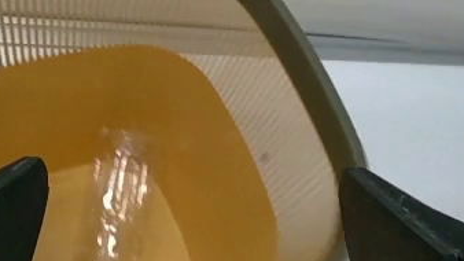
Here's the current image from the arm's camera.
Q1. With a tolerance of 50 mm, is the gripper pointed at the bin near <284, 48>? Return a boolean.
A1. false

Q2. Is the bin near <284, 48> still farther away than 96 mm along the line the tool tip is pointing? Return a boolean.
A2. true

